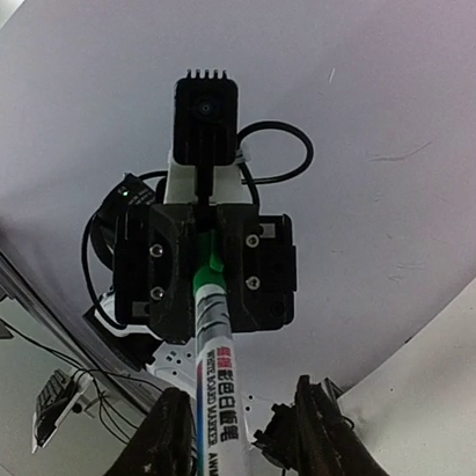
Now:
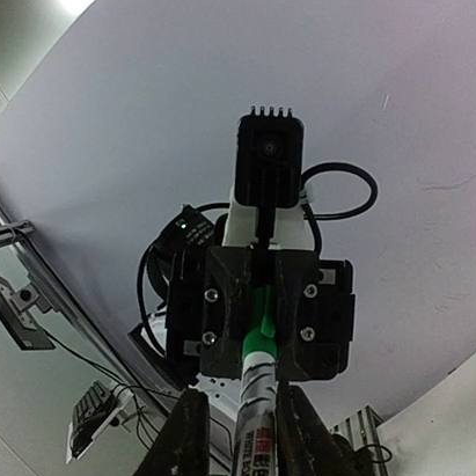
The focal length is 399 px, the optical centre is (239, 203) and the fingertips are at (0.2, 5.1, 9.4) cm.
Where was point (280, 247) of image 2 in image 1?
[220, 202]
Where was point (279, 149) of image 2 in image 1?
[215, 109]
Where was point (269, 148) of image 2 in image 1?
[205, 109]
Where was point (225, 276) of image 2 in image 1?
[169, 225]
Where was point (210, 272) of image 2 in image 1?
[153, 228]
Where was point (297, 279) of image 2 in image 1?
[238, 227]
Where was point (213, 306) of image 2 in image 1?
[159, 261]
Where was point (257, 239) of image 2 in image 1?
[197, 197]
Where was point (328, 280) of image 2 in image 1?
[268, 234]
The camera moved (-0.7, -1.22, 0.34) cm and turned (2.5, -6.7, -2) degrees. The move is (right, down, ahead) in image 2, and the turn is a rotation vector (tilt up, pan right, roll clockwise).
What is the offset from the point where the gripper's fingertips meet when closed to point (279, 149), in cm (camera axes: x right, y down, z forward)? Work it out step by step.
Same point in image 1: (215, 109)
Lens distortion: too large to triangulate
Depth by eye: about 21.1 cm
Right of the camera = (x - centre x) * depth / focal length = (279 - 239) * 21.1 / 399 = 2.1 cm
Down from the camera = (y - centre y) * depth / focal length = (149 - 203) * 21.1 / 399 = -2.9 cm
From the fingertips = (right, down, depth) - fingertips = (2.1, -2.9, 21.1) - (0.2, 5.1, 9.4) = (1.9, -8.0, 11.7) cm
Is that point where the fingertips would close? no
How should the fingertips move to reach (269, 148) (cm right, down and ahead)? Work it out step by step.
Same point in image 1: (205, 109)
Lens distortion: too large to triangulate
Depth by eye: about 21.1 cm
Right of the camera = (x - centre x) * depth / focal length = (269 - 239) * 21.1 / 399 = 1.6 cm
Down from the camera = (y - centre y) * depth / focal length = (148 - 203) * 21.1 / 399 = -2.9 cm
From the fingertips = (right, down, depth) - fingertips = (1.6, -2.9, 21.1) - (0.2, 5.1, 9.4) = (1.4, -8.0, 11.7) cm
Is that point where the fingertips would close? no
